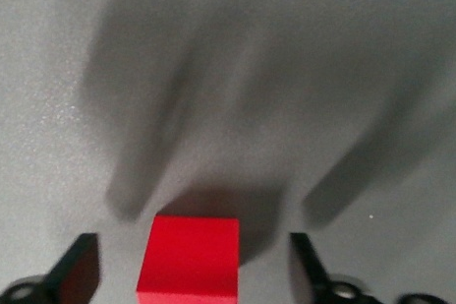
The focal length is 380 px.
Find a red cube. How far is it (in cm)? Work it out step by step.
Position in the image: (190, 273)
Endpoints: (139, 279), (237, 283)
Size in pixels = √((237 − 139)² + (283 − 279)²) = 98 px
True size ≈ 3.5 cm
Distance from the camera = focal length × true size / size in pixels = 380 × 3.5 / 98 = 13.6 cm
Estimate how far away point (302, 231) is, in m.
0.158
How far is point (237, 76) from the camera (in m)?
0.126
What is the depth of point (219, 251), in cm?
14.3
